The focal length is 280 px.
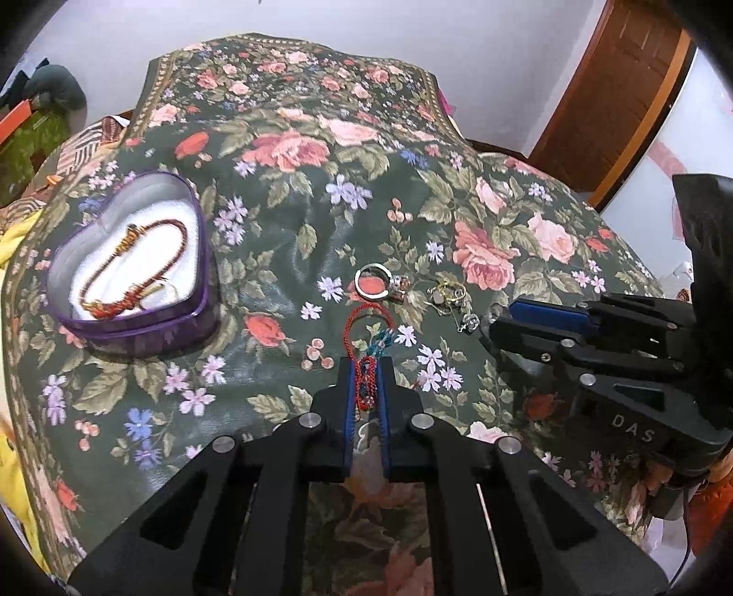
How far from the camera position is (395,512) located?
90mm

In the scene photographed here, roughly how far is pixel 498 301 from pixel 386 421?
0.13 meters

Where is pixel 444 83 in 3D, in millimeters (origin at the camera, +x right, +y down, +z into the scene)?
(448, -1239, 1259)

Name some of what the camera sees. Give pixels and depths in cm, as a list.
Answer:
- bedspread (284,220): 15.2 cm

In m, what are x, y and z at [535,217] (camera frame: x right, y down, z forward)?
(0.140, -0.066, 0.200)

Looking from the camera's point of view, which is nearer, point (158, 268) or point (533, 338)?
point (158, 268)

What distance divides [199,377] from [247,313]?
0.04 meters

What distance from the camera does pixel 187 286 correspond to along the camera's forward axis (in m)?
0.09

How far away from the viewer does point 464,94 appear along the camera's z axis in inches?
52.93

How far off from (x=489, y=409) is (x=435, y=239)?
111 mm

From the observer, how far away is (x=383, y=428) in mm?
78

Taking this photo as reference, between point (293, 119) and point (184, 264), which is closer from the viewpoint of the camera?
point (184, 264)

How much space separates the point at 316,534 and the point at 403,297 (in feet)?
0.42

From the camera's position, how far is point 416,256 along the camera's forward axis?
17.4 centimetres

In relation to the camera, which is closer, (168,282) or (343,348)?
(168,282)

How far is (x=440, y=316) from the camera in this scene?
0.516ft

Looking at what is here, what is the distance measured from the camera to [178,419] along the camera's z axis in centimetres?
8.8

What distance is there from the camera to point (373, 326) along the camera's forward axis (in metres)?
0.14
